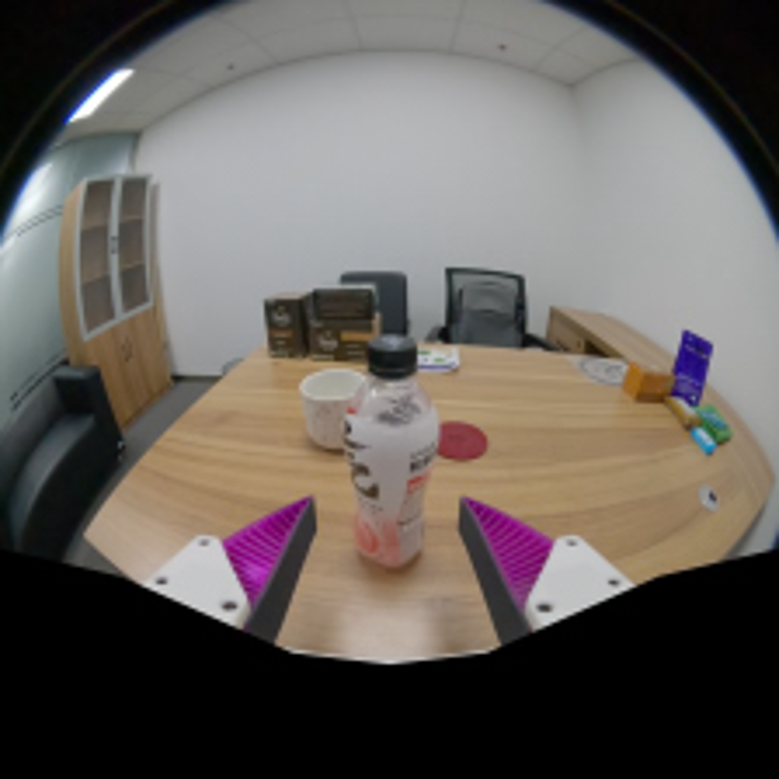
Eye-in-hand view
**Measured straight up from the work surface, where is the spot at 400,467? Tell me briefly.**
It's 5.6 inches up.

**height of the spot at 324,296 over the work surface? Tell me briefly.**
Its height is 5.8 inches.

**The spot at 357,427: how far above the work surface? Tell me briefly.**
It's 6.4 inches up.

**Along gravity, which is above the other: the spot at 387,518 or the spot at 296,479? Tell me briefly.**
The spot at 387,518 is higher.

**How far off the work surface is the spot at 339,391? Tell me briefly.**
Its height is 2.3 inches.

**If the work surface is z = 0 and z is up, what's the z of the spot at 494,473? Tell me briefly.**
It's 0.0 inches up.

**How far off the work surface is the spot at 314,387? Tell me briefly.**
Its height is 2.8 inches.

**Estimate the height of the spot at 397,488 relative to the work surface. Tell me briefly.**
It's 4.8 inches up.

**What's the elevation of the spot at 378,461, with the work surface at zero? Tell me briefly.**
Its height is 5.7 inches.

